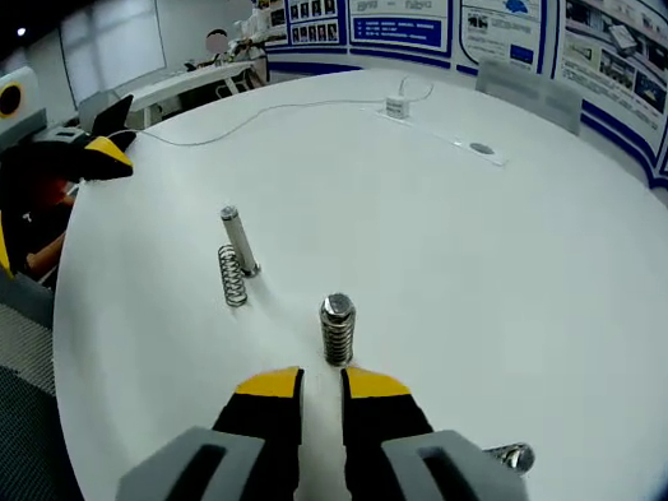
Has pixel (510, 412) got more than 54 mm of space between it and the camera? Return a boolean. True
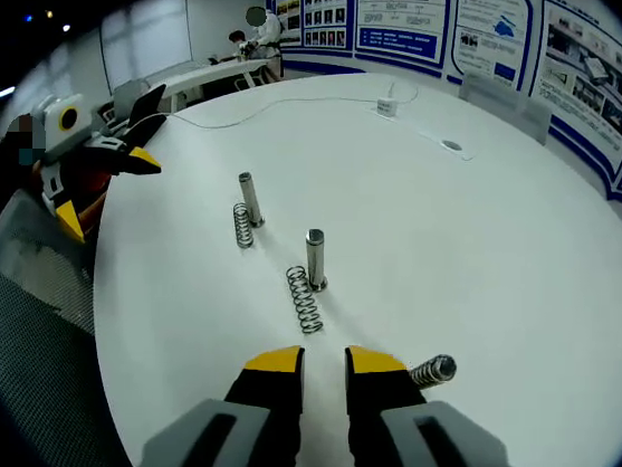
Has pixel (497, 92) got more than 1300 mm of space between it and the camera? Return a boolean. False
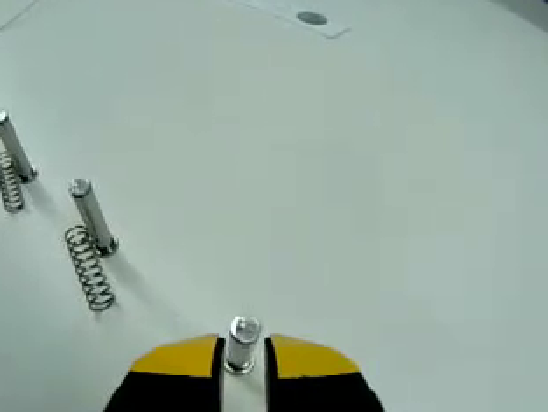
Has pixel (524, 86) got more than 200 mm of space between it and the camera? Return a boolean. True
